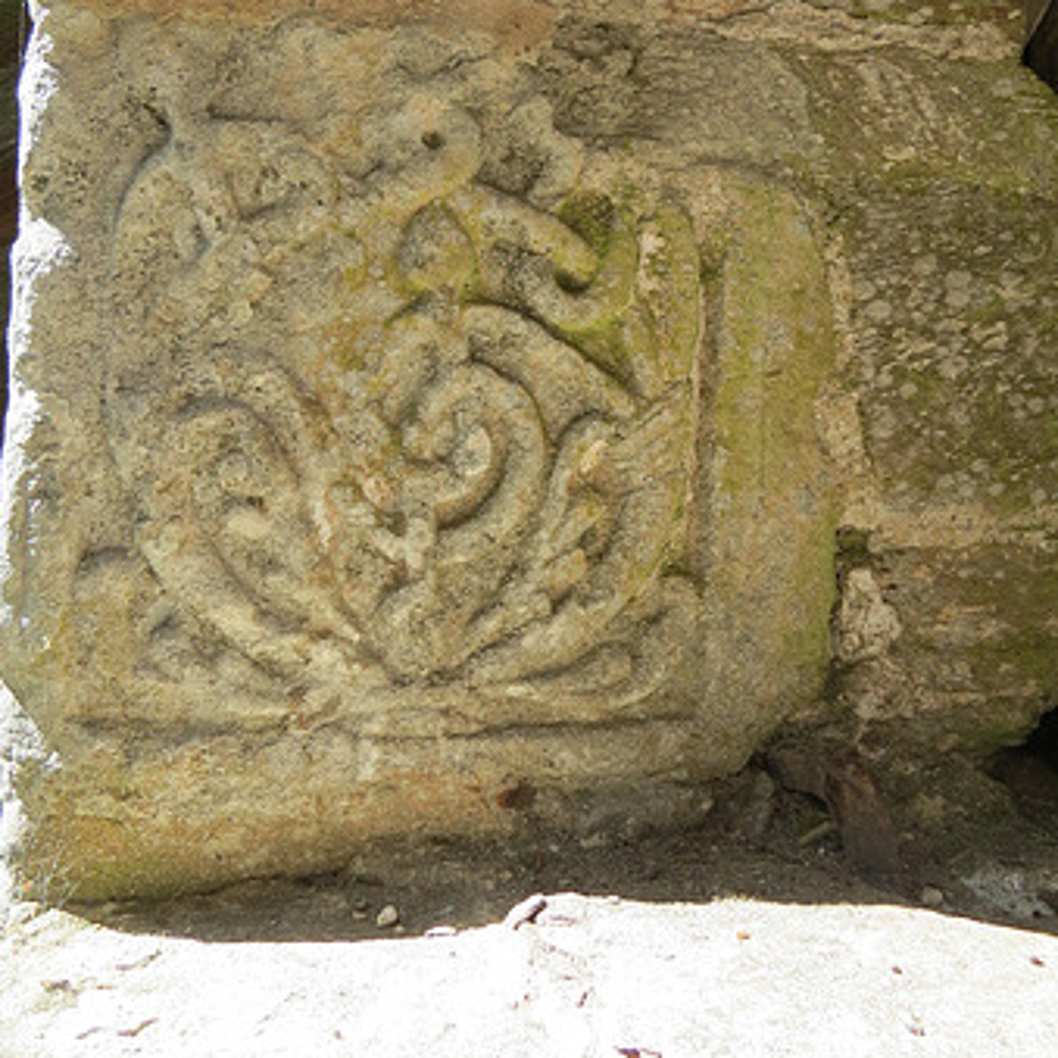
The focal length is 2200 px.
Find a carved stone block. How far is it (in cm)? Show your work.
Position in the image: (391, 460)
Opposite edges: (23, 535), (828, 366)
Apparent span = √((828 - 23)² + (535 - 366)²) = 823 px
Real span ≈ 38.0 cm
Depth = focal length · real span / apparent span = 2200 · 38.0 / 823 = 101.6 cm
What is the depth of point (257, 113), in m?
1.011
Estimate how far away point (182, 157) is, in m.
1.000
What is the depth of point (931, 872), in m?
1.051
